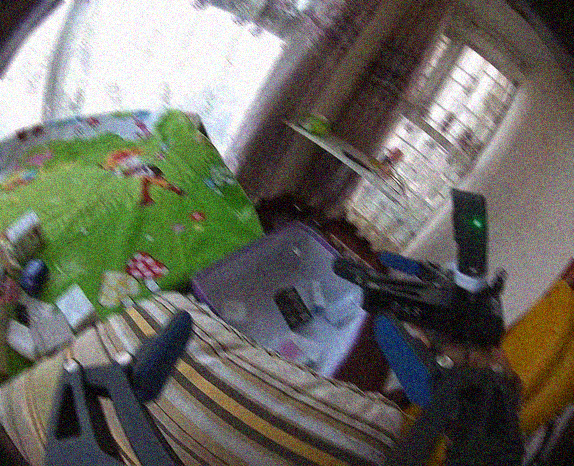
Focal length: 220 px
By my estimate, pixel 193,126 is 456mm from the camera.
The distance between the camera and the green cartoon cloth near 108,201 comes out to 308mm.
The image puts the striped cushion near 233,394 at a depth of 130mm.
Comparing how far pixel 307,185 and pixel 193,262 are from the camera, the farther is pixel 307,185.
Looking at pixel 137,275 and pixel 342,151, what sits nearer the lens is pixel 137,275.
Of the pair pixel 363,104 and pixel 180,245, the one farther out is pixel 363,104.
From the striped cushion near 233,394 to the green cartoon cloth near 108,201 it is 388mm.
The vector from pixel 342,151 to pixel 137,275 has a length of 1048mm.
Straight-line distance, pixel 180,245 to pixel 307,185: 1556mm.
